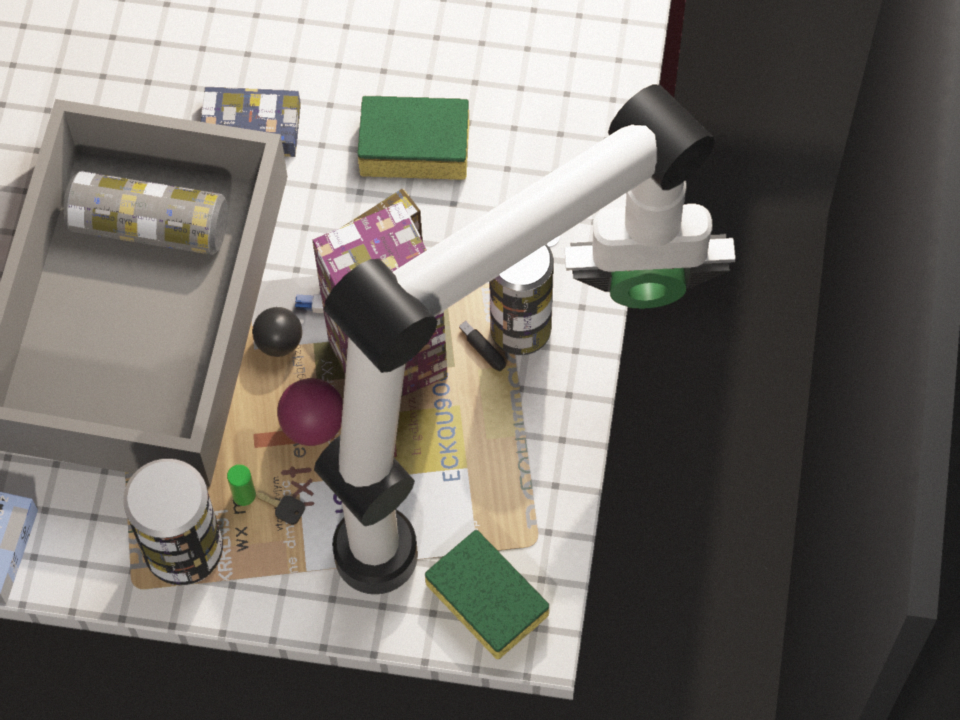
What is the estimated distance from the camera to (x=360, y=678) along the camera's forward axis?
286.7cm

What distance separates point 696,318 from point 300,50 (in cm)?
97.6

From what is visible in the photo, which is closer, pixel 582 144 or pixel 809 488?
pixel 582 144

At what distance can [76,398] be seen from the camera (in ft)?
6.784

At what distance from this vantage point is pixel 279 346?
2.054 metres

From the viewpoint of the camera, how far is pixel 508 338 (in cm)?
205.2

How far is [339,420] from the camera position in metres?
2.020

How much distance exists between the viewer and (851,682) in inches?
77.94

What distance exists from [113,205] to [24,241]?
0.085m

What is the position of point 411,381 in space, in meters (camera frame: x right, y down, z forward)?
(-0.058, 0.018, 2.048)

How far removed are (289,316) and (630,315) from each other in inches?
41.74

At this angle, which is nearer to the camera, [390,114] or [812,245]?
[390,114]

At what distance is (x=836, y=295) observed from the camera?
9.050ft

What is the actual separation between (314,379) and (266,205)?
0.537ft

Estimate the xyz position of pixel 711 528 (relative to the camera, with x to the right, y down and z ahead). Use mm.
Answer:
(280, 204, 2940)

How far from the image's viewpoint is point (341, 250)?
1.914m

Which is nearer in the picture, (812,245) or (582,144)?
(582,144)

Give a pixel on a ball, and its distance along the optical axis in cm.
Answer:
(277, 331), 205.0 cm
